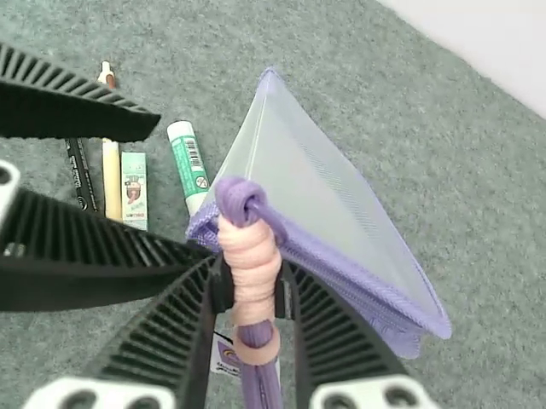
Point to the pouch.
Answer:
(316, 196)

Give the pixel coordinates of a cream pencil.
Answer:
[110, 179]

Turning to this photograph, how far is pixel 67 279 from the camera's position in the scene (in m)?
0.091

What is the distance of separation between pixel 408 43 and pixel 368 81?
88 millimetres

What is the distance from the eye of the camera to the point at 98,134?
141 millimetres

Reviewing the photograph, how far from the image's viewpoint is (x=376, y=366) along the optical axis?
8.1 cm

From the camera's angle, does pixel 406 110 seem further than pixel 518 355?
Yes

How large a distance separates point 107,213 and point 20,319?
0.269ft

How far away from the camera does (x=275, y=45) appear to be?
0.376 m

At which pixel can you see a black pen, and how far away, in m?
(81,175), 0.268 m

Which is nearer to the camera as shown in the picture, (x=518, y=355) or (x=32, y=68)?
(x=32, y=68)

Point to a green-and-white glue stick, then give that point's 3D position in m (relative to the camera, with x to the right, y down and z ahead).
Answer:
(188,162), at (-0.069, -0.032, 0.287)

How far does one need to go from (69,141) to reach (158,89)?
0.083 m

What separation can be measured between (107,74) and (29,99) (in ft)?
0.670

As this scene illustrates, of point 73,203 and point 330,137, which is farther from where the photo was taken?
point 330,137

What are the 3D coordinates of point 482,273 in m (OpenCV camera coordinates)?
(0.187, 0.064, 0.360)

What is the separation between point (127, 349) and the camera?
0.270ft

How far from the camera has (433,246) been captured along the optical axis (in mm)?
353

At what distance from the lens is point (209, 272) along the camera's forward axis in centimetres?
11.5

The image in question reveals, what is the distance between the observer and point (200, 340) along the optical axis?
0.306ft

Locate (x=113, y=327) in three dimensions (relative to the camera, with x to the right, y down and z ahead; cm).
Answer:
(-10.9, 8.0, 25.1)

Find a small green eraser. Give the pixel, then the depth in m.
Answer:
(134, 189), 0.272 m
